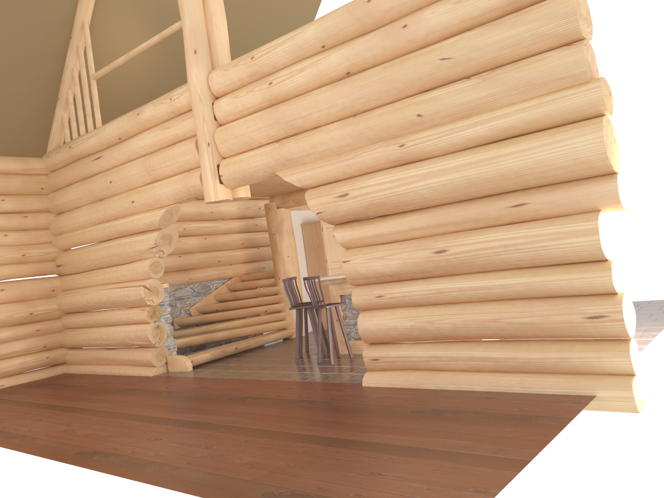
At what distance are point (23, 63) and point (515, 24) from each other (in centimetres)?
901

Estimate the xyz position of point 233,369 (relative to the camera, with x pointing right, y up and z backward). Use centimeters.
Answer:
(-159, -193, -923)

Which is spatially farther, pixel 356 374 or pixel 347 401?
pixel 356 374

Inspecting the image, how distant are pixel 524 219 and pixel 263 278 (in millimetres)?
7913

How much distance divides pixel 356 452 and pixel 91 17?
32.5 feet

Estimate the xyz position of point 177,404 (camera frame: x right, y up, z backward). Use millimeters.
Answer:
(-1926, -1942, -7192)

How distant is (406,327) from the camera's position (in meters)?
6.39

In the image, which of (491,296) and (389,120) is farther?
(389,120)

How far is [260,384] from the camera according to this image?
25.3ft

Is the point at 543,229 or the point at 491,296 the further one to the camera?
the point at 491,296

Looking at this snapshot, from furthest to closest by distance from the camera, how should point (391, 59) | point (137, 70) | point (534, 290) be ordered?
point (137, 70), point (391, 59), point (534, 290)

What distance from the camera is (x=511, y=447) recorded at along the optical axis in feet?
13.7

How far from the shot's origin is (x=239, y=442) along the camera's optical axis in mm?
5215

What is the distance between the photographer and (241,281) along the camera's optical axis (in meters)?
13.1

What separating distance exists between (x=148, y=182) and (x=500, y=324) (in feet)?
21.0

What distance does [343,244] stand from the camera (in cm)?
705

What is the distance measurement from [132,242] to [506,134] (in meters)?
6.80

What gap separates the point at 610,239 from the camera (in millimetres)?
5311

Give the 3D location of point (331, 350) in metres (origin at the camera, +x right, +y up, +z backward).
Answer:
(-0.01, -1.50, -8.48)

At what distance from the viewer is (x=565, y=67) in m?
5.17

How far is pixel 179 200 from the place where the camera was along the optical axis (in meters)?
9.04

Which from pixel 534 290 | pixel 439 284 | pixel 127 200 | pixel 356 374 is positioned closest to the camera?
pixel 534 290

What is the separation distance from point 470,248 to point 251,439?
9.27 feet
